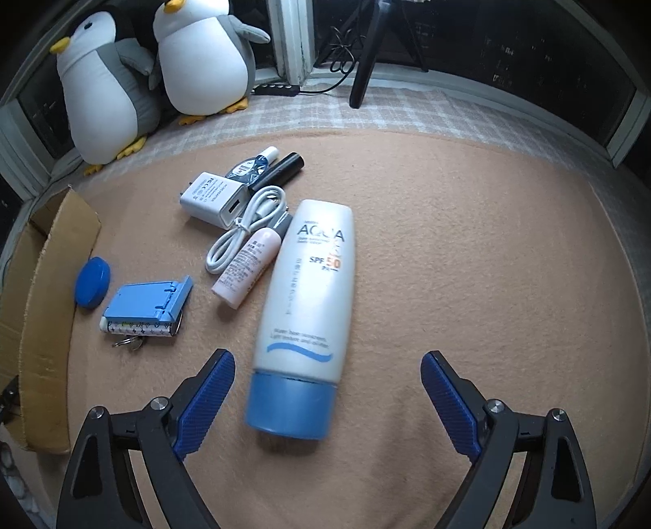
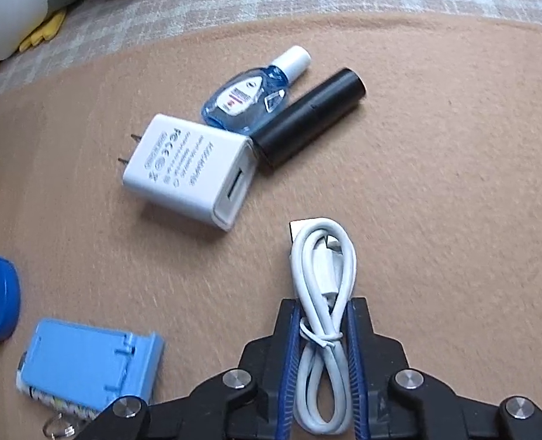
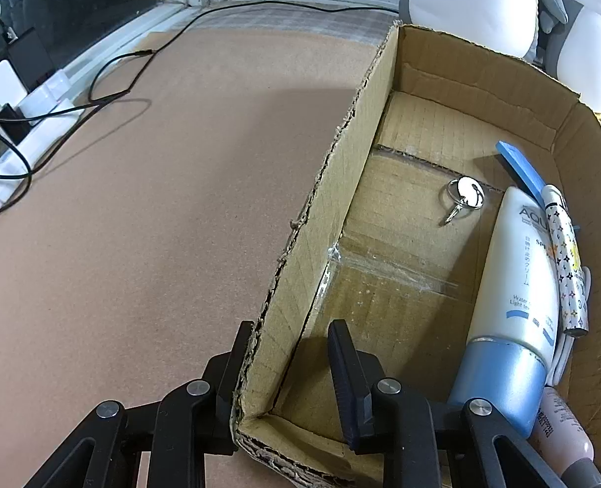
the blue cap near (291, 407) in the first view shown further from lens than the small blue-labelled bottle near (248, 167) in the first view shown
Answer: no
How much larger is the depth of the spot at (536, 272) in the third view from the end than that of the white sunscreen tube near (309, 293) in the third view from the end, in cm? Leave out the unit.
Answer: 3.3
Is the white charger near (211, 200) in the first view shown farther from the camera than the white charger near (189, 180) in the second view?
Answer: yes
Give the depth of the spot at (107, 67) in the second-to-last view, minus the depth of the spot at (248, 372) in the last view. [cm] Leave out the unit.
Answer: 12.8
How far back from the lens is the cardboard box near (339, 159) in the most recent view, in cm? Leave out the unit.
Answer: 11.5
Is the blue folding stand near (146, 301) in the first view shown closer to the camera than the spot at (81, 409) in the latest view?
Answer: no
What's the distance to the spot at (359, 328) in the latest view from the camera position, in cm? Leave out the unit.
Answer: 13.1
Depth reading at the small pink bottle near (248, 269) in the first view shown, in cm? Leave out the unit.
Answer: 14.5
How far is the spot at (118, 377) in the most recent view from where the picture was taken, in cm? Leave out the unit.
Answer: 12.6
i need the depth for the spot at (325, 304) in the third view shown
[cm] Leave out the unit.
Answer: 13.7
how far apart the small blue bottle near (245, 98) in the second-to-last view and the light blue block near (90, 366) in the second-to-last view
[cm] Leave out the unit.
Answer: 13.1
